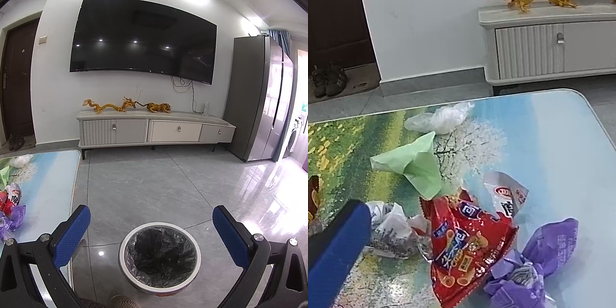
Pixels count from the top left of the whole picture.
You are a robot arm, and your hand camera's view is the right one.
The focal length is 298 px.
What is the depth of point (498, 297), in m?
0.172
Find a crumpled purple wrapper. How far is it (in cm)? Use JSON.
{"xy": [534, 268], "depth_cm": 19.3}
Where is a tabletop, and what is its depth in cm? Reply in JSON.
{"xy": [597, 176], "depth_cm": 31.1}
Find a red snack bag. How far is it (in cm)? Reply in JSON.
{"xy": [468, 248], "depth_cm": 21.0}
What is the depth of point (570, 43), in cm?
123.3
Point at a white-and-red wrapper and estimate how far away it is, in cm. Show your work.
Position in the image: (508, 192)
Opposite edges: (482, 177), (521, 207)
Apparent size = sqrt((521 - 482)^2 + (207 - 177)^2) = 49 px
Physical size ≈ 4.7 cm
Depth = focal length * physical size / apparent size = 298 * 4.7 / 49 = 28.6 cm
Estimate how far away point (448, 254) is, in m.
0.196
